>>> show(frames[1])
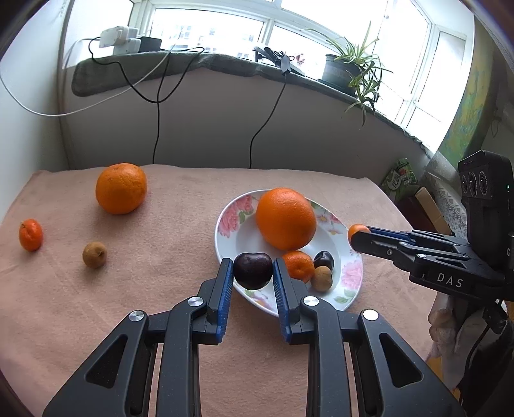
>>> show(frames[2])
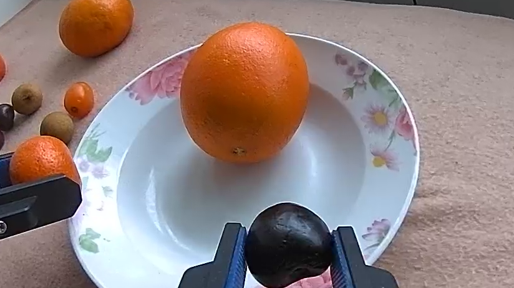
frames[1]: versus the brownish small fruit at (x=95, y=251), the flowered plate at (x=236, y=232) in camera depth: farther
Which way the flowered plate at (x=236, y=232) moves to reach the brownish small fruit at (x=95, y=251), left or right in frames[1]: left.
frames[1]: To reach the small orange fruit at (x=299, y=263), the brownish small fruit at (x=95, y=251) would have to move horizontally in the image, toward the right.
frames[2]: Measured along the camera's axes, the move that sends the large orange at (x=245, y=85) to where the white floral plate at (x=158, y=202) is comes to 5.0 cm to the left, 5.8 cm down and 3.0 cm forward.
